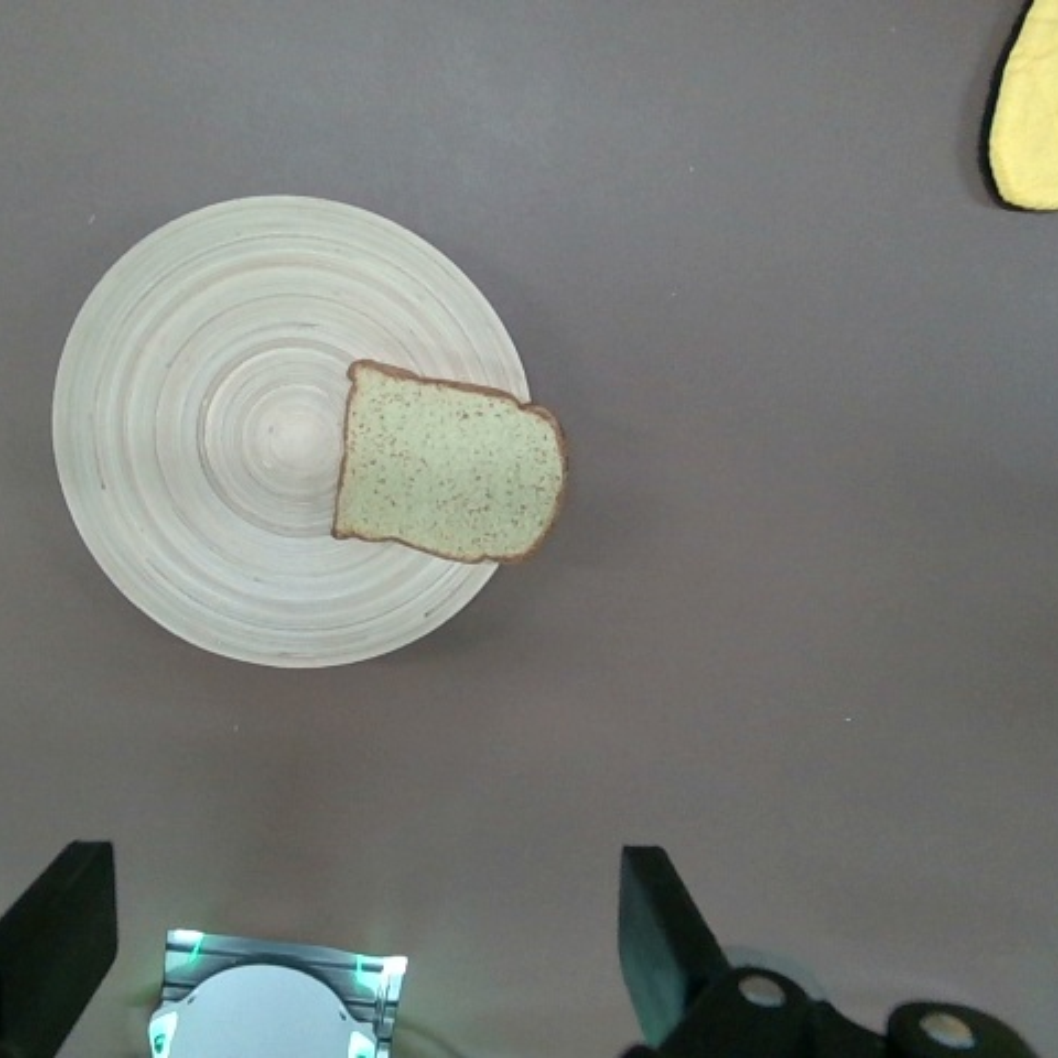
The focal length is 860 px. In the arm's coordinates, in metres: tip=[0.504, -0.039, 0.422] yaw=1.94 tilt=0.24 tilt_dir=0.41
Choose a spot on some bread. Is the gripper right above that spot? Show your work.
Bread: pixel (450, 463)
Spot straight below the gripper: (399, 437)
Offset right in the picture ≈ 0.031 m
Offset up in the picture ≈ -0.015 m
Picture right, in the arm's axes = (cos(yaw), sin(yaw)) = (cos(1.94), sin(1.94)) = (-0.361, 0.933)
Picture up, in the arm's axes = (-sin(yaw), cos(yaw)) = (-0.933, -0.361)
Move = offset right · picture right + offset up · picture up = 0.031 · (-0.361, 0.933) + (-0.015) · (-0.933, -0.361) = (0.003, 0.034) m
New position = tip + move = (0.504, -0.039) + (0.003, 0.034) = (0.507, -0.005) m
Distance to move = √(0.003² + 0.034²) = 0.034 m
Lined up (within 0.02 m)? 0.034 ≥ 0.02, so no
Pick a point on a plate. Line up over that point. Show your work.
Plate: pixel (214, 342)
Spot straight below the gripper: (399, 437)
Offset right in the picture ≈ -0.114 m
Offset up in the picture ≈ 0.059 m
Picture right, in the arm's axes = (cos(yaw), sin(yaw)) = (cos(1.94), sin(1.94)) = (-0.361, 0.933)
Picture up, in the arm's axes = (-sin(yaw), cos(yaw)) = (-0.933, -0.361)
Move = offset right · picture right + offset up · picture up = -0.114 · (-0.361, 0.933) + 0.059 · (-0.933, -0.361) = (-0.014, -0.128) m
New position = tip + move = (0.504, -0.039) + (-0.014, -0.128) = (0.490, -0.167) m
Distance to move = √((-0.014)² + (-0.128)²) = 0.129 m
Lined up already (within 0.02 m)? 0.129 ≥ 0.02, so no
